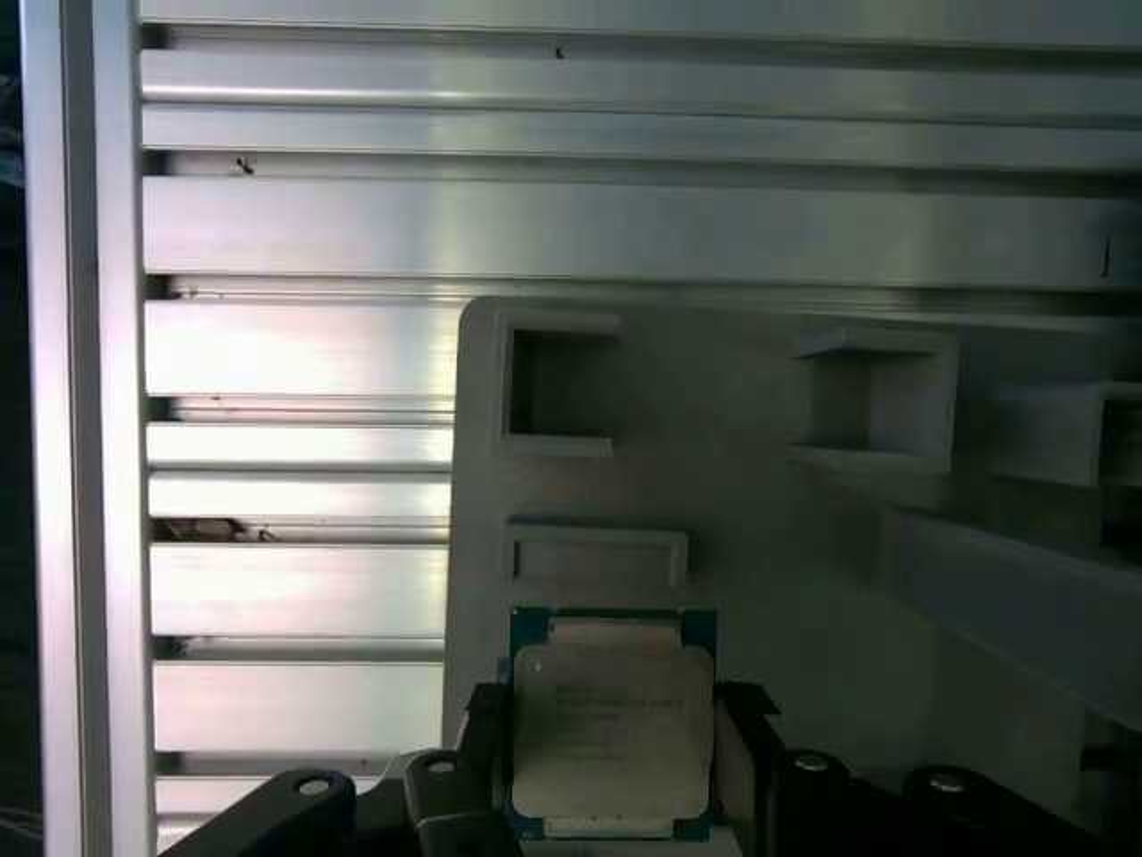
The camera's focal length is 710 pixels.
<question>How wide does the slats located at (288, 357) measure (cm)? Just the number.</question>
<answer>2.9</answer>
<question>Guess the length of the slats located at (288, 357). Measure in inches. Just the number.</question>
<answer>3.9</answer>
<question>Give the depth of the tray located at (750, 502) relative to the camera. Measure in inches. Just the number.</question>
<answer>9.0</answer>
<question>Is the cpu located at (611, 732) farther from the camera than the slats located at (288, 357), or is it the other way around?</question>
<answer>slats</answer>
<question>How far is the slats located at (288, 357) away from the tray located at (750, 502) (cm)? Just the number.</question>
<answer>15.8</answer>
